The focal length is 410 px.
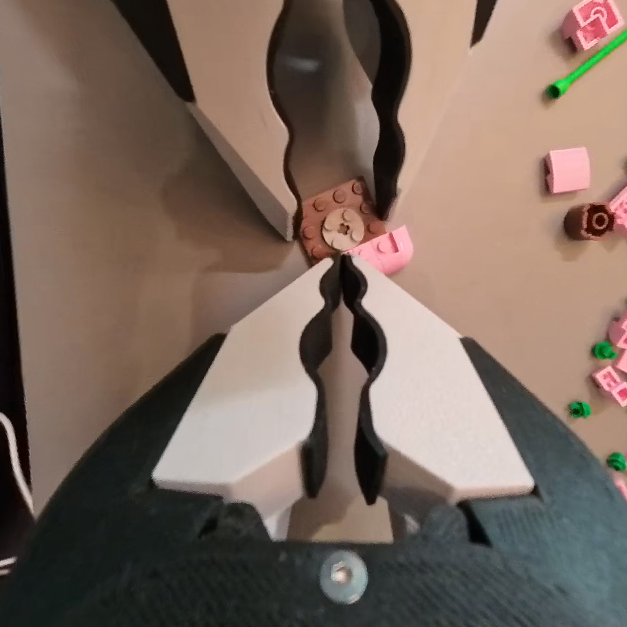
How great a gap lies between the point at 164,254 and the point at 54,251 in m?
0.038

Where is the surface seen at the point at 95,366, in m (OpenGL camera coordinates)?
(-0.081, -0.019, -0.163)

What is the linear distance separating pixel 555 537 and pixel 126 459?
67mm

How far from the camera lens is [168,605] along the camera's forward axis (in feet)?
0.165

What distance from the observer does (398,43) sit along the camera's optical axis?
102 millimetres

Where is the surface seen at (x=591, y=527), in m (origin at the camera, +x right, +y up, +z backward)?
(0.041, -0.031, -0.057)

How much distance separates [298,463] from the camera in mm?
71

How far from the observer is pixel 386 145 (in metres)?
0.128

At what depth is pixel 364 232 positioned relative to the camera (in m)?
0.158

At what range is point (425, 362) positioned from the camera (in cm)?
8.7

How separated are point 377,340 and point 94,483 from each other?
0.061 meters

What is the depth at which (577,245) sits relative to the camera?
167 mm

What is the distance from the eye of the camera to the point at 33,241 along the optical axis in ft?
0.505

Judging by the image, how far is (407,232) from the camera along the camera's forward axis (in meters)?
0.161

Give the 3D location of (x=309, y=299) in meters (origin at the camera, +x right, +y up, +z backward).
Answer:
(0.000, 0.004, -0.107)
